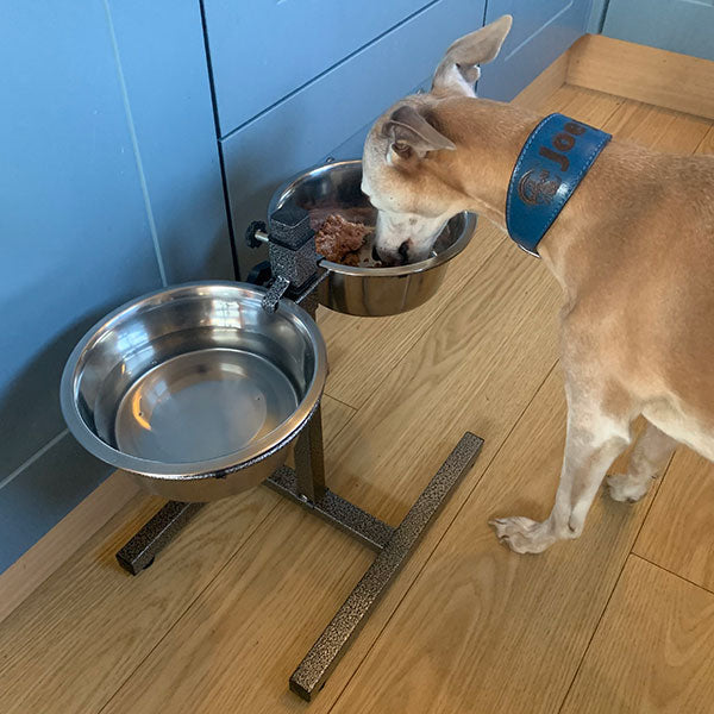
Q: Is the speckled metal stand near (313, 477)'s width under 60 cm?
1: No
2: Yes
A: 2
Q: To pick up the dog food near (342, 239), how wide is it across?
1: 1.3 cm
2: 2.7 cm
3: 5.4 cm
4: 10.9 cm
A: 3
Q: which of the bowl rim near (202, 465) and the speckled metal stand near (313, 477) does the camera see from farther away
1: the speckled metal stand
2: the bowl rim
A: 1
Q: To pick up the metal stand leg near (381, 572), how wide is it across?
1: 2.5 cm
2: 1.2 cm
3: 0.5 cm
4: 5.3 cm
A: 1
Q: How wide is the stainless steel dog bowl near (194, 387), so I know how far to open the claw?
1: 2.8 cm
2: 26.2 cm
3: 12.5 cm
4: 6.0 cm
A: 2
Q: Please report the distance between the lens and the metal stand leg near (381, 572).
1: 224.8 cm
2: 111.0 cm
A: 2
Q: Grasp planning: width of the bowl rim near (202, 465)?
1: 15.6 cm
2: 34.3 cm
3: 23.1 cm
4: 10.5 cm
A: 3
